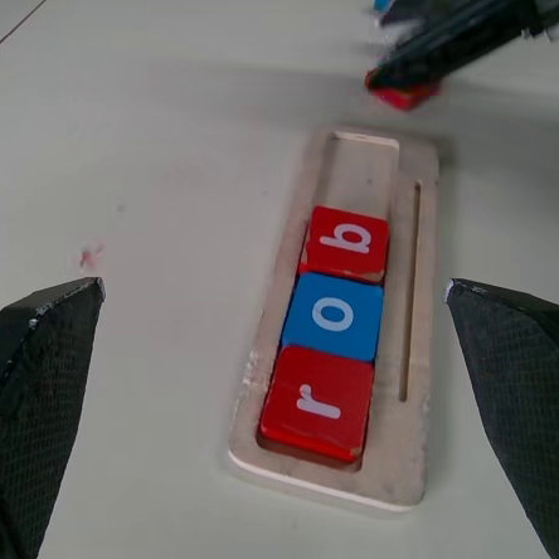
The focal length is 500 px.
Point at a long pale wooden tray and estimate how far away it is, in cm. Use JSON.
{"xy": [363, 171], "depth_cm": 22.2}
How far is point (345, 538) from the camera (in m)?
0.137
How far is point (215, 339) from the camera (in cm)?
17.6
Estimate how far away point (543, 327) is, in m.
0.072
